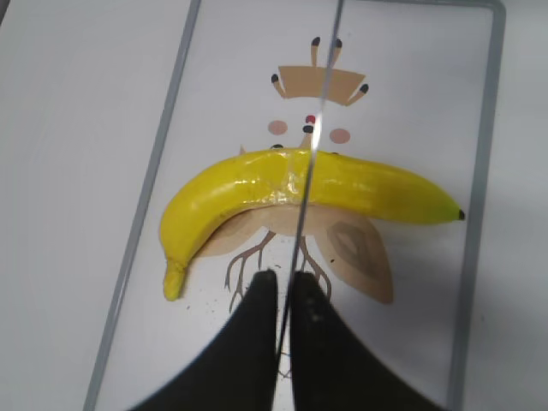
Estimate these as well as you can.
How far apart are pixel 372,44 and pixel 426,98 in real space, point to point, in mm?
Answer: ~55 mm
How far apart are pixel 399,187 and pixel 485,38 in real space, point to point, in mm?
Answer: ~129 mm
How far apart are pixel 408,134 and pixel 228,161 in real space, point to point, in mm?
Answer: ~120 mm
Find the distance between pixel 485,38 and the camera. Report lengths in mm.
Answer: ~282 mm
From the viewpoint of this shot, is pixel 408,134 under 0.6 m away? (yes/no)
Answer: yes
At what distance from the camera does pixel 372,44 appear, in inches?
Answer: ~11.6 in
